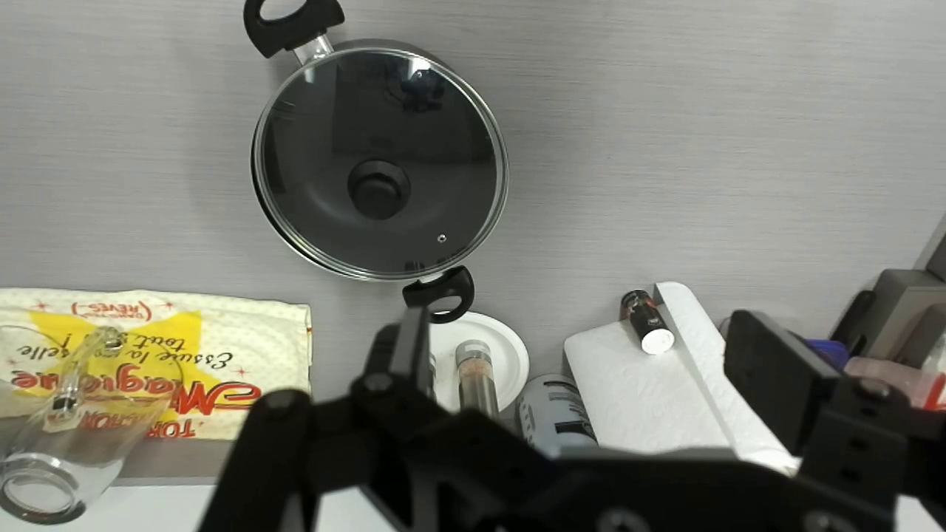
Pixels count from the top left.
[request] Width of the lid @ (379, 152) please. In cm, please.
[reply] Around 24.0 centimeters
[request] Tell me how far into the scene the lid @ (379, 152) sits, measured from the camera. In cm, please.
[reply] Around 53.0 centimeters
